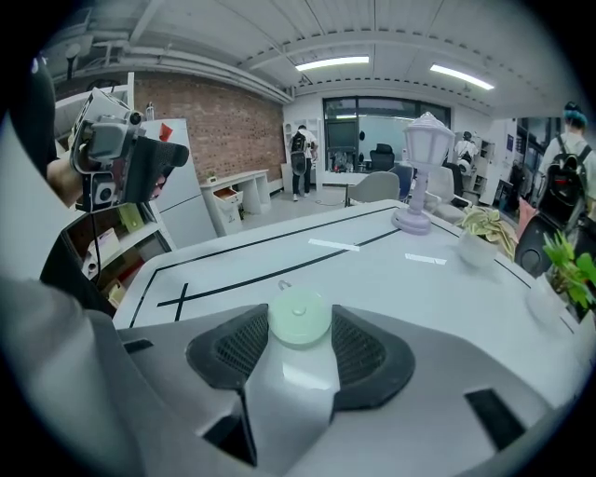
Operator: Checking: how far is the point at (369, 124) from the tape measure at (298, 320)? Report lengths in m. Return JSON.
Robot: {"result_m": 4.66}
Operator: Work out how far the tape measure at (298, 320) is from the camera's viewpoint. Report lengths in m. Return JSON.
Robot: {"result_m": 0.10}
Operator: How distant is the point at (293, 306) from the point at (254, 160)? Report lengths in m. Return JSON.
Robot: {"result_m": 3.42}
Operator: I'd like the distance from the camera to the point at (299, 117). Report lengths in m. Return JSON.
Robot: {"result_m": 3.30}
Operator: Please tell me the depth of the point at (332, 148) as seen from the camera. Report lengths in m. Return JSON.
Robot: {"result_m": 3.68}
Operator: When you look at this photo, can you tell me which of the two, the point at (254, 160) or the point at (216, 174), is positioned farther away from the camera that took it? Return JSON.
Robot: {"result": "point at (254, 160)"}
Operator: Which has the larger depth value, the point at (293, 306) or the point at (211, 291)? Return JSON.
Robot: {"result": "point at (211, 291)"}
Operator: What distance separates the point at (299, 117) from the point at (332, 148)? Report lengths in m. Return JSON.
Robot: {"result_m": 1.33}
